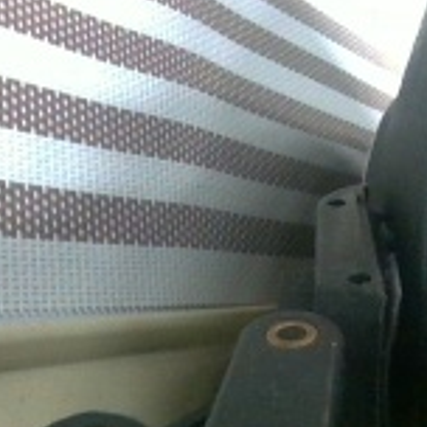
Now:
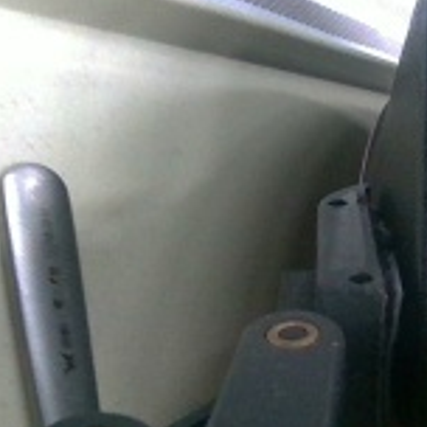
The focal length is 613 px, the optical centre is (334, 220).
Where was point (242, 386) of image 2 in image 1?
on the gripper
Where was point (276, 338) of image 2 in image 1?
on the gripper
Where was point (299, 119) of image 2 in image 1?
hidden
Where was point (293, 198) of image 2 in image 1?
out of view
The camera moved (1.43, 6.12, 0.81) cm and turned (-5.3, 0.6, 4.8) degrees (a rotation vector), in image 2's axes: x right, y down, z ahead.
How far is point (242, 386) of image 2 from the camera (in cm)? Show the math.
In image 1: it moves with the camera, so can't triangulate
Depth ≈ 6.4 cm
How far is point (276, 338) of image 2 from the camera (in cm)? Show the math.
In image 1: it moves with the camera, so can't triangulate
Depth ≈ 7.3 cm
